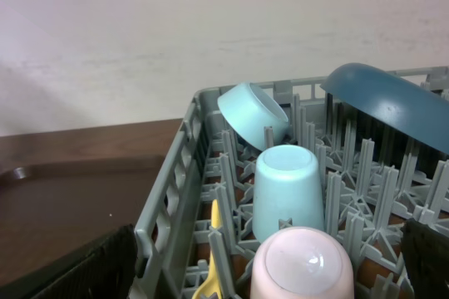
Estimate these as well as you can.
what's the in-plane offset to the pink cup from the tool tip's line Slide 2.2 cm to the right and 5.2 cm down.
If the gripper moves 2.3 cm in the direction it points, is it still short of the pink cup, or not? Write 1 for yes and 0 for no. 1
